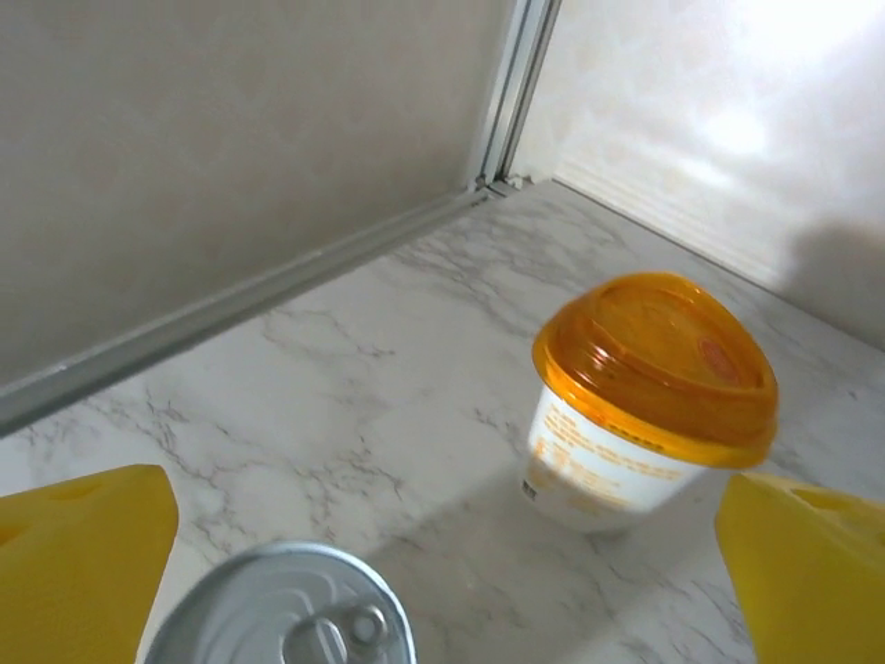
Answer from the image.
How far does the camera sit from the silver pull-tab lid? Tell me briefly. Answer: Approximately 16.1 centimetres.
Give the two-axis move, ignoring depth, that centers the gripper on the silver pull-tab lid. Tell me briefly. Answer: Jog 4.8 centimetres to the left and 8.1 centimetres down.
